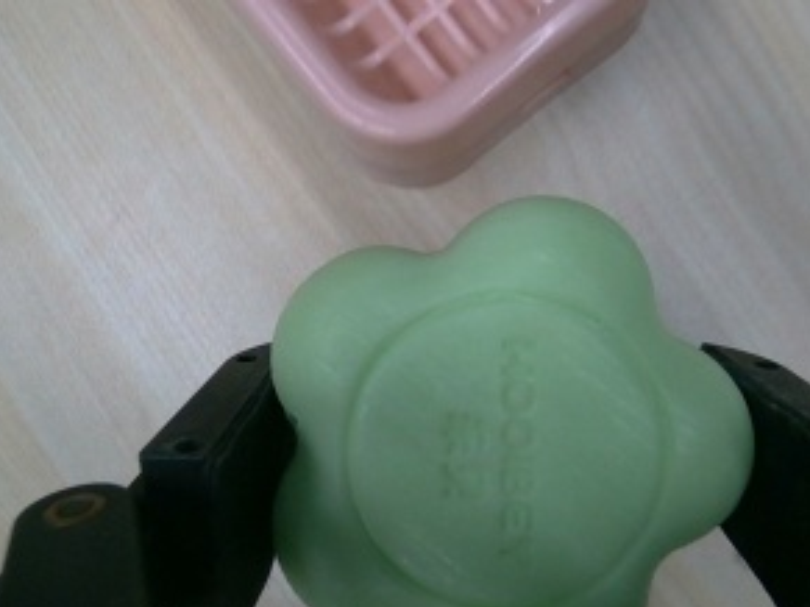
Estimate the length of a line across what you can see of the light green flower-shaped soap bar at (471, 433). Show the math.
Real size ≈ 5.6 cm
Opposite edges: (300, 437), (751, 429)
Size in pixels = sqrt((751 - 300)^2 + (437 - 429)^2) = 451 px
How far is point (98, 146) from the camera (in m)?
0.15
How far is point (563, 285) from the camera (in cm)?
6.9
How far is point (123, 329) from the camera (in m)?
0.15
